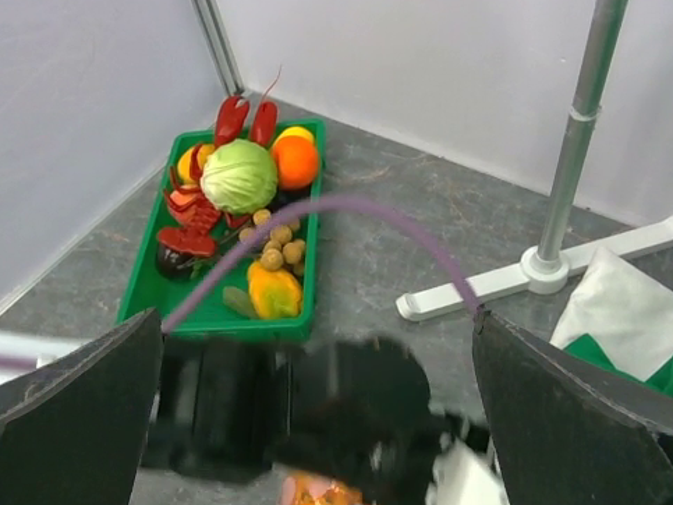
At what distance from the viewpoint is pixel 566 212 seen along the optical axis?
0.583 m

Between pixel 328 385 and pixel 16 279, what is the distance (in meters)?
0.776

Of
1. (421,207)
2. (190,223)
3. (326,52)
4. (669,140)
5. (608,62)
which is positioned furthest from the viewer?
(326,52)

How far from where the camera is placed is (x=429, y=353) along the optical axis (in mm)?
646

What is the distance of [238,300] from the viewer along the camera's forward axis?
71.9 centimetres

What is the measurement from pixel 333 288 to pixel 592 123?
1.211ft

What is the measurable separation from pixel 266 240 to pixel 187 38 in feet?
1.530

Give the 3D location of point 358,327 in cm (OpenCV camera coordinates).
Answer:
(2.8, 9.3, 68.3)

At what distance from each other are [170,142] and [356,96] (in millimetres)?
372

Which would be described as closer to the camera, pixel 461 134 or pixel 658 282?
pixel 658 282

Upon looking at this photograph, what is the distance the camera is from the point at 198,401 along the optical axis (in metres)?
0.318

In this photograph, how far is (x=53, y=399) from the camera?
0.088m

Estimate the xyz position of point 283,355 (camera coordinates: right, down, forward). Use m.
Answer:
(-0.035, 0.067, 0.358)

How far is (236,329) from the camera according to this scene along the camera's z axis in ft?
2.103

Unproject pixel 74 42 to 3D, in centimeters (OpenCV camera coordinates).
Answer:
(-39.0, -31.2, 79.4)

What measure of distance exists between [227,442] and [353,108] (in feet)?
2.299

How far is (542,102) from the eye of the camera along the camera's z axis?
0.688m

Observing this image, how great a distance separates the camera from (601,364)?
562 mm

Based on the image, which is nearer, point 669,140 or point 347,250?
point 669,140

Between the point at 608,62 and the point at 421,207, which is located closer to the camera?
the point at 608,62

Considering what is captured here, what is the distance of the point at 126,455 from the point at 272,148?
0.661 metres

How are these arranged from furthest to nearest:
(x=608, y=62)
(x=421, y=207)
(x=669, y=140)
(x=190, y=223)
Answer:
1. (x=421, y=207)
2. (x=190, y=223)
3. (x=669, y=140)
4. (x=608, y=62)

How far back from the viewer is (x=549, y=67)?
2.135 feet
